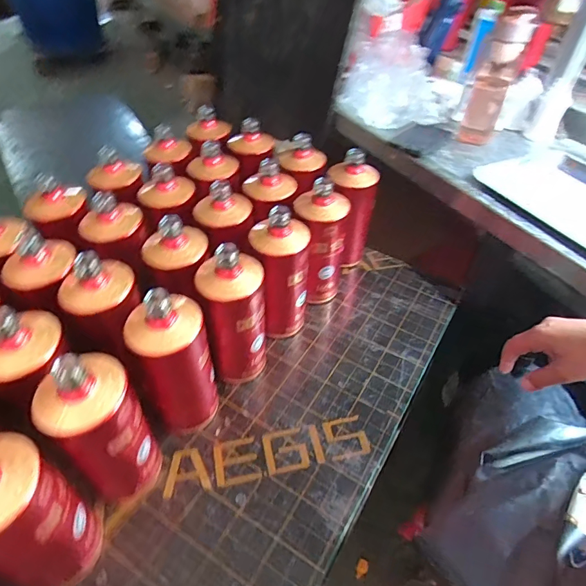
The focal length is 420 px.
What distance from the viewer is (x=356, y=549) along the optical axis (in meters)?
0.96

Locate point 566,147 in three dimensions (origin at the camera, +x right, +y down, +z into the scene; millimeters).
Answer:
(605, -323, 922)

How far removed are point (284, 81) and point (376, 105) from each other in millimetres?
408

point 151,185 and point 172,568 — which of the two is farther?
point 151,185

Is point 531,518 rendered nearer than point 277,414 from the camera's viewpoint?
Yes

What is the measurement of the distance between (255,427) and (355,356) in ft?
0.62

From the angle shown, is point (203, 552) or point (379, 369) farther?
point (379, 369)

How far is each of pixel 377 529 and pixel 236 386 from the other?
64.9 centimetres

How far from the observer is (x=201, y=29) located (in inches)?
58.82

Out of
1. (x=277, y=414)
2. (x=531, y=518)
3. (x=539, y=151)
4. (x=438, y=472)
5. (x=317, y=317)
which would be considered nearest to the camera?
(x=531, y=518)

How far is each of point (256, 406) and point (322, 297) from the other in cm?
22.7

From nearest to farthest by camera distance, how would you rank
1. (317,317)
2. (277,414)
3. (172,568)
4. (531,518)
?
(531,518), (172,568), (277,414), (317,317)

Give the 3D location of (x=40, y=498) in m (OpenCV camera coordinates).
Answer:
(-0.205, 0.167, 0.338)

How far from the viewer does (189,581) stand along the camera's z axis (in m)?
0.43

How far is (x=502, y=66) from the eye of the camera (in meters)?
0.84

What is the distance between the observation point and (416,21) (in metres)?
1.24

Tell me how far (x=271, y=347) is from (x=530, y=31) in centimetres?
75.1

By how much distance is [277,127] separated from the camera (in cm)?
140.2

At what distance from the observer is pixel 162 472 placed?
1.673 ft

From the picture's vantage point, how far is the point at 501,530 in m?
0.35

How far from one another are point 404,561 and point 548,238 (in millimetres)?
771

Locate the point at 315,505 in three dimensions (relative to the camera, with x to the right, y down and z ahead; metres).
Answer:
(0.026, 0.248, 0.486)

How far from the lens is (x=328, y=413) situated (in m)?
0.57
